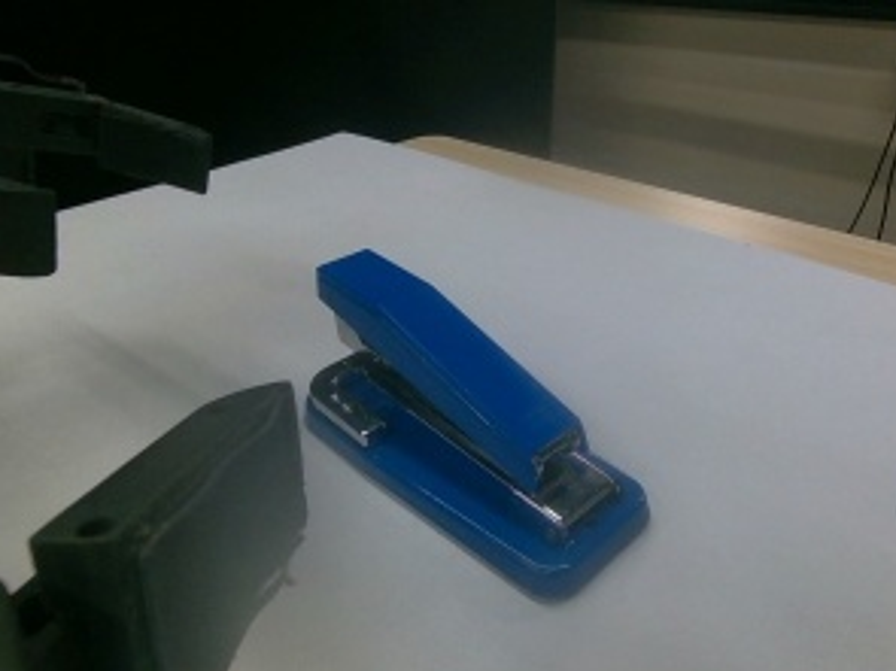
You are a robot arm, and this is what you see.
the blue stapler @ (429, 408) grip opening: 5.7 centimetres
